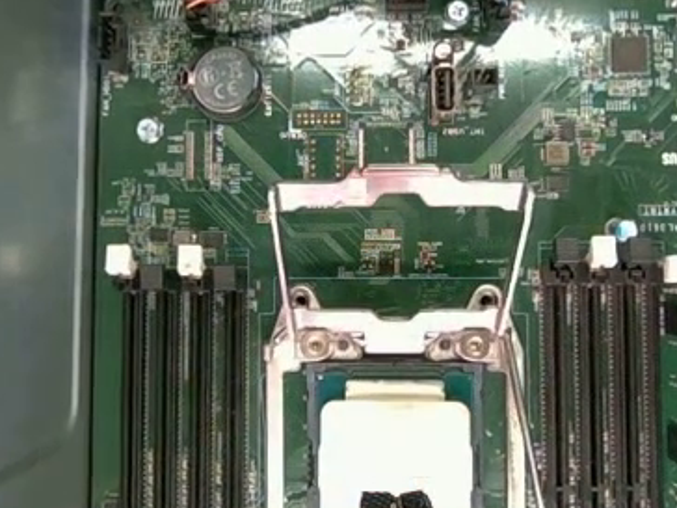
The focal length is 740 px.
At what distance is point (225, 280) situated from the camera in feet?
0.67

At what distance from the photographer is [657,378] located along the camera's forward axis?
0.695 ft

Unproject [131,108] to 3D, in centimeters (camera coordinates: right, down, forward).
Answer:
(-6.4, -4.5, 22.6)

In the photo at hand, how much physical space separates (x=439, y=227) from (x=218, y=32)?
0.297 ft

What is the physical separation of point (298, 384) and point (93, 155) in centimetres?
9.4

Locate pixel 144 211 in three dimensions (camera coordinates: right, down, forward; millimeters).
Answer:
(-59, -13, 225)

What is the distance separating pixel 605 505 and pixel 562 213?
8.5cm

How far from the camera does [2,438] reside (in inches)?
6.89

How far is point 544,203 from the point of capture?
0.22m

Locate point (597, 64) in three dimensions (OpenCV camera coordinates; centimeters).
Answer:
(7.9, -5.8, 22.0)

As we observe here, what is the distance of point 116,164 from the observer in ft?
0.74

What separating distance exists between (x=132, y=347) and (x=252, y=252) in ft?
0.15

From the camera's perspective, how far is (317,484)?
21.4cm

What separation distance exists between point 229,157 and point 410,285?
2.63 inches

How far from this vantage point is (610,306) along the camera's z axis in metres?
0.21

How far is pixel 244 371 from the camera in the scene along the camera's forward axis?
21.9 cm

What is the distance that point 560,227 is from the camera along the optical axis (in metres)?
0.22

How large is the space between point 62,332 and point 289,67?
4.01 inches
